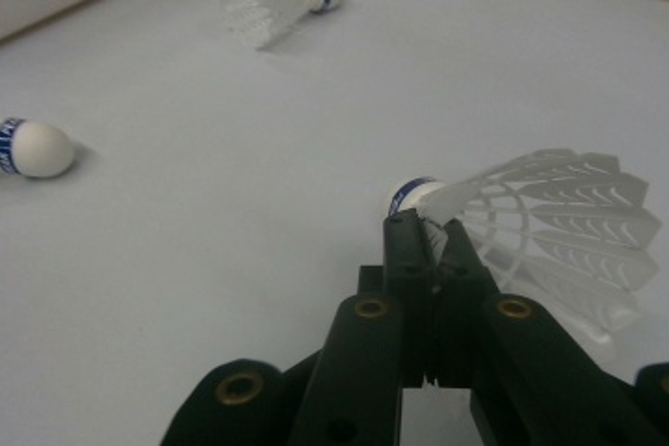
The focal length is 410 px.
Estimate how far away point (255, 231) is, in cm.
18.0
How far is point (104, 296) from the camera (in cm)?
16.0
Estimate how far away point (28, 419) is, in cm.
13.4
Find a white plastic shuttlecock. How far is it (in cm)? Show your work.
Location: (30, 149)
Edges: (24, 175), (31, 122)
Apparent size = sqrt((31 - 24)**2 + (175 - 122)**2) = 53 px
True size ~ 2.5 cm
Depth = focal length * true size / apparent size = 410 * 2.5 / 53 = 19.3 cm
